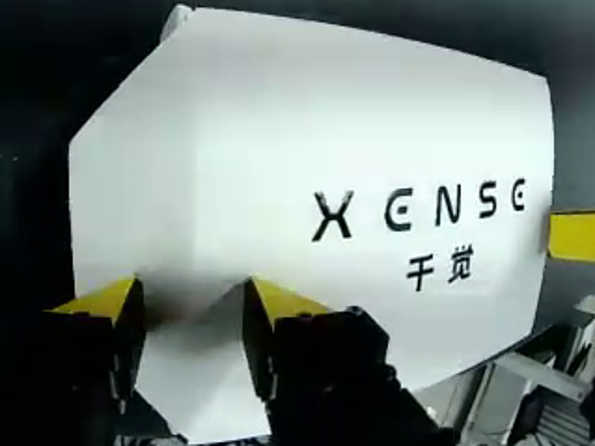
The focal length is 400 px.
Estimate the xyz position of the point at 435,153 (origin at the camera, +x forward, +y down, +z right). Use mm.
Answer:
(130, -21, 48)

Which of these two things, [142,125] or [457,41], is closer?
[142,125]

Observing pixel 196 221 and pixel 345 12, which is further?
pixel 345 12

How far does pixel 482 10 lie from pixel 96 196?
9.32 inches

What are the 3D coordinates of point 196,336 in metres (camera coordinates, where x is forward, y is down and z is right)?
(0.111, 0.034, -0.028)

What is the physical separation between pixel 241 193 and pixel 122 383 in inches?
2.27

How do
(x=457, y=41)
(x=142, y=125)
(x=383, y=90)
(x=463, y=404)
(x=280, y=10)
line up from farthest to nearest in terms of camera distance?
(x=463, y=404) > (x=457, y=41) > (x=280, y=10) > (x=383, y=90) > (x=142, y=125)

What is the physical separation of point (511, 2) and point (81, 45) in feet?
0.892

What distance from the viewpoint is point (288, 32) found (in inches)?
3.92

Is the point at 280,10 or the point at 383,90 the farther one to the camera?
the point at 280,10

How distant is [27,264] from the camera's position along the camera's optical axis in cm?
11.8

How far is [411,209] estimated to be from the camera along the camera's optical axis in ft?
0.425

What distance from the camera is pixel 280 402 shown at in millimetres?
81

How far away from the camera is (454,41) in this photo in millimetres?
191

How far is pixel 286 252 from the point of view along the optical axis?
11.5 cm

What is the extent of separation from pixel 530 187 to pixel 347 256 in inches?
3.90

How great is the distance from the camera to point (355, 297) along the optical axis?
0.420ft

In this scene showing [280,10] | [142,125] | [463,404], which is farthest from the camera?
[463,404]

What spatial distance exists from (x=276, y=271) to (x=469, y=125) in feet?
0.285

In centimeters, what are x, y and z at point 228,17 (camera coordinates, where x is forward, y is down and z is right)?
(9.2, -5.4, -1.7)

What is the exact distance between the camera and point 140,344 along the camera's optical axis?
101 millimetres

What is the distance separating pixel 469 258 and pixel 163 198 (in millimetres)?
116

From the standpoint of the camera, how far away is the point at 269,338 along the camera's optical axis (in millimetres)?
90
